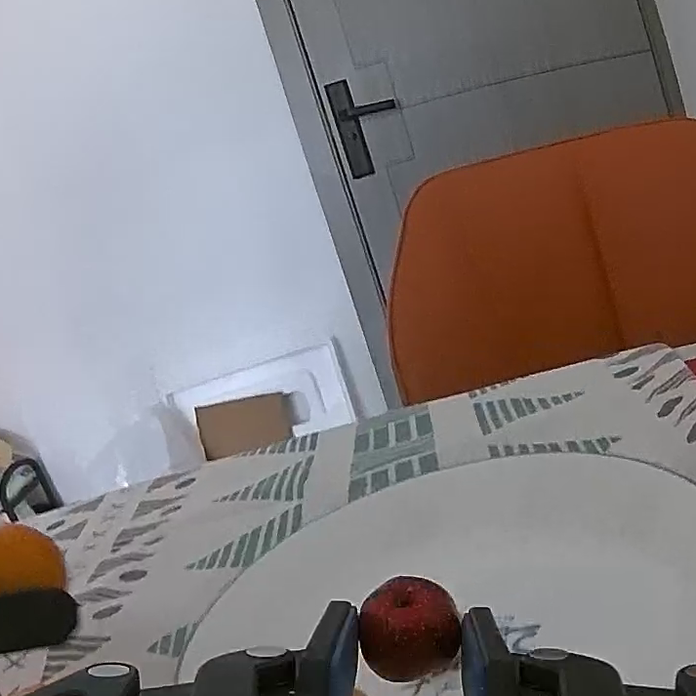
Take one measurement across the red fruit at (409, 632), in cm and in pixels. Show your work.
Actual span ≈ 1.9 cm
Edges: (409, 577), (409, 680)
Span in pixels = 680 − 577 = 103 px
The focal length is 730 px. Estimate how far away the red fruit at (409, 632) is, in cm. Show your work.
Depth = focal length × actual span / span in pixels = 730 × 1.9 / 103 = 13.5 cm
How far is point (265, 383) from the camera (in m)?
1.765
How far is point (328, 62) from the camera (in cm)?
148.9
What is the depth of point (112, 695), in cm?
8.1
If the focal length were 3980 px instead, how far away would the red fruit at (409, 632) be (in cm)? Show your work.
Depth = focal length × actual span / span in pixels = 3980 × 1.9 / 103 = 73.4 cm
